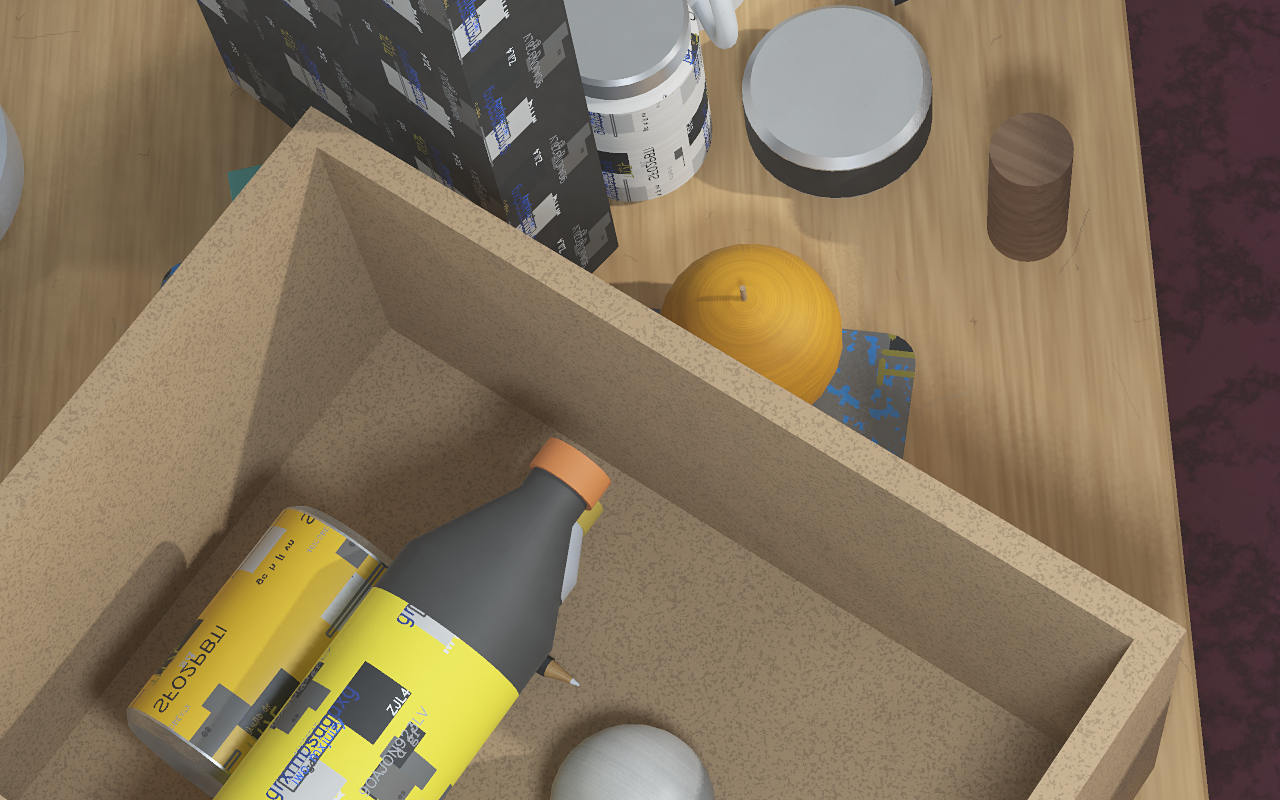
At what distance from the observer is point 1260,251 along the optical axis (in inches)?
82.78

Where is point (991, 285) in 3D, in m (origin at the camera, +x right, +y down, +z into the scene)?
(0.156, -0.051, 1.271)

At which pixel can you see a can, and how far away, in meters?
(254,645), 1.114 meters

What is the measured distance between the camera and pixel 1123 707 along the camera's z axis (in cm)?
101.0

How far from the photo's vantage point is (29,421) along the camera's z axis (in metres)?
1.289

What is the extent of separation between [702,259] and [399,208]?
5.91 inches

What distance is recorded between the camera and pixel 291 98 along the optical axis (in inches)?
50.96

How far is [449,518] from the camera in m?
1.245

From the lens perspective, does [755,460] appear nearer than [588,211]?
Yes

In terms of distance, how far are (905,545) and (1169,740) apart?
16.9 cm

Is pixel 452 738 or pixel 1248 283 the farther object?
pixel 1248 283

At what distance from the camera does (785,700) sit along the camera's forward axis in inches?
47.15

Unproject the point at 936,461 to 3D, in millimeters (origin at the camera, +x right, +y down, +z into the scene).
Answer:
(128, 27, 1239)

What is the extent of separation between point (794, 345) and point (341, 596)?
219mm

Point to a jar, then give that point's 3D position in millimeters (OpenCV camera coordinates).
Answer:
[642,92], at (1, -131, 1219)

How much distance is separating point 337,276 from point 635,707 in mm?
221

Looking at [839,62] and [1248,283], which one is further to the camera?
[1248,283]

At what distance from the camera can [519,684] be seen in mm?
1091

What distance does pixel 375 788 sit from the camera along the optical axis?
1057mm
